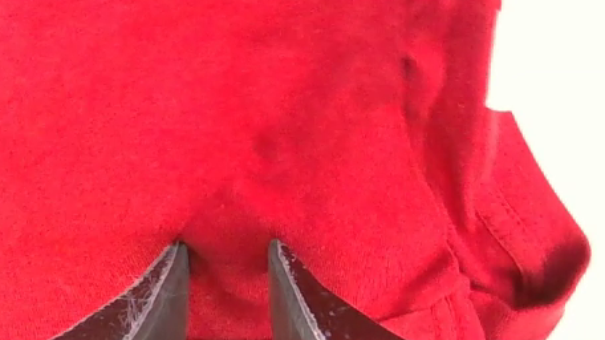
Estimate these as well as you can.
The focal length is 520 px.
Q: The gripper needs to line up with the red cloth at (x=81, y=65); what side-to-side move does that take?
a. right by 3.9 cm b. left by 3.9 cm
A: b
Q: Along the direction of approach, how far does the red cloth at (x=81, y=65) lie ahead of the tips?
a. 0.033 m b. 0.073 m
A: a
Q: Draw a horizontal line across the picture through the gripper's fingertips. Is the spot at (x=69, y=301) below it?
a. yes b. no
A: a
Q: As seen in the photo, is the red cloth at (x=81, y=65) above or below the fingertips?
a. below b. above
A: b
